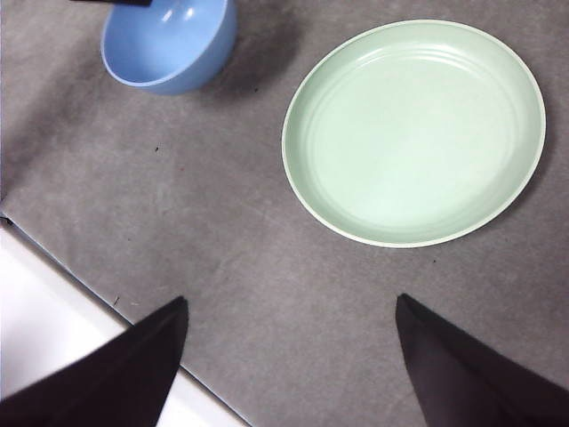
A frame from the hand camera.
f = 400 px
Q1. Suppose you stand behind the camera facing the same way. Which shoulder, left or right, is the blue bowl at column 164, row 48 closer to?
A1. left

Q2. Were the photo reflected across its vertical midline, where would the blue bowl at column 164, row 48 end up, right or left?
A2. right

